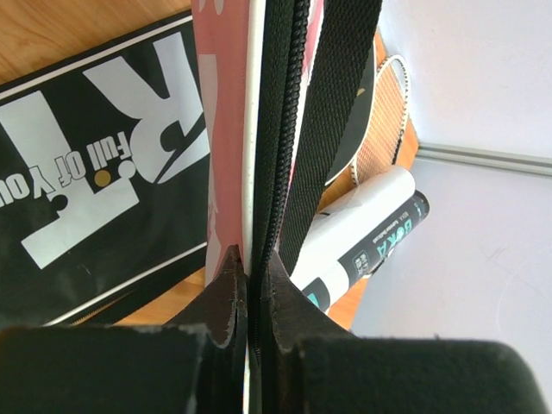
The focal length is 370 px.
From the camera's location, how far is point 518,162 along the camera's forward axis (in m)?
0.785

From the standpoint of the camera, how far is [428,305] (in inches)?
30.77

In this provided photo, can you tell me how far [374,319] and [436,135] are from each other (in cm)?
42.6

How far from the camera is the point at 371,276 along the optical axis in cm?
85.7

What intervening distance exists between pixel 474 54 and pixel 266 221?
597 millimetres

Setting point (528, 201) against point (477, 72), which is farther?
point (528, 201)

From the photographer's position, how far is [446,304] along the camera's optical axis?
767 millimetres

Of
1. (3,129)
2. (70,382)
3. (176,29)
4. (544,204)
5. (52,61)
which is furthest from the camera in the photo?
(544,204)

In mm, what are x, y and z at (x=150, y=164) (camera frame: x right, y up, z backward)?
(-98, 33, -287)

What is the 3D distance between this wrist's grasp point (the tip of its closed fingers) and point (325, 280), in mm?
343

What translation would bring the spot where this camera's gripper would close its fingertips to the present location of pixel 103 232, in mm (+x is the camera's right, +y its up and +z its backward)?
(-119, 0, -121)

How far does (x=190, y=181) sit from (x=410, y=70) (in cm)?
50.7

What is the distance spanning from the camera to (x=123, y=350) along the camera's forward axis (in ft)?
0.104

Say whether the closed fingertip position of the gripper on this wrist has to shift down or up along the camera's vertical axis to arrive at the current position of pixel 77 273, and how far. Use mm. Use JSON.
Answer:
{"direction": "down", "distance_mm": 29}

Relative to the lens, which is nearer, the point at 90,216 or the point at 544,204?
the point at 90,216

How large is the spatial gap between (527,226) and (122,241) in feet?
2.535

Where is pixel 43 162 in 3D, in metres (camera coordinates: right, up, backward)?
(-0.145, 0.028, -0.224)

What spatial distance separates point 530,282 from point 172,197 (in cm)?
71.0

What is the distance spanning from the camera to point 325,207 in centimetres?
51.3

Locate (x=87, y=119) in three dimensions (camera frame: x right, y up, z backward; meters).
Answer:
(-0.125, 0.058, -0.240)

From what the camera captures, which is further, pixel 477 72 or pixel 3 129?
pixel 477 72

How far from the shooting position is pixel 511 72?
0.580 m

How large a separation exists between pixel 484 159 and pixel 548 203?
146 mm

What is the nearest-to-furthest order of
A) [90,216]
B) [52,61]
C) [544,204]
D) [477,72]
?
[52,61] → [90,216] → [477,72] → [544,204]

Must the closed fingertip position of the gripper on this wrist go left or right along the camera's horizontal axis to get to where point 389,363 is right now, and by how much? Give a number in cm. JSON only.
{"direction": "right", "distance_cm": 1.9}

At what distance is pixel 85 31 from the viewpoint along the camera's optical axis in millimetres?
238

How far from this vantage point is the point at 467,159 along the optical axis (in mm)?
841
